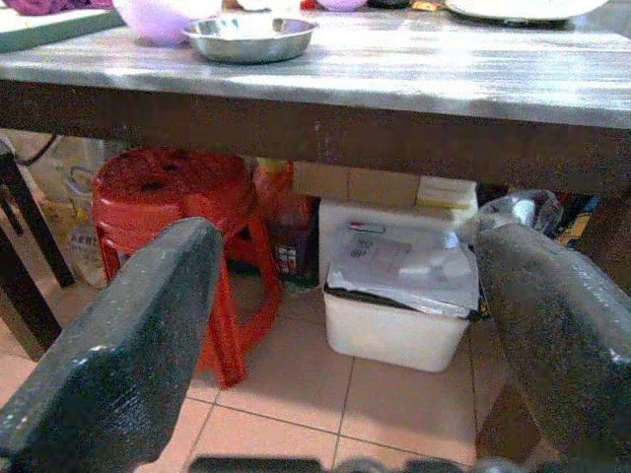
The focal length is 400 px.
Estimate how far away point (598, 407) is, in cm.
6.1
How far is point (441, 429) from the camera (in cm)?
83.8
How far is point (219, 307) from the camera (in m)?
0.793
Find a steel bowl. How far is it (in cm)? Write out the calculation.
Location: (281, 41)
Edge pixels: (189, 38), (310, 38)
Size in pixels = 310 - 189 = 121 px
Actual size ≈ 12.9 cm
Distance from the camera = focal length × actual size / size in pixels = 400 × 12.9 / 121 = 42.6 cm
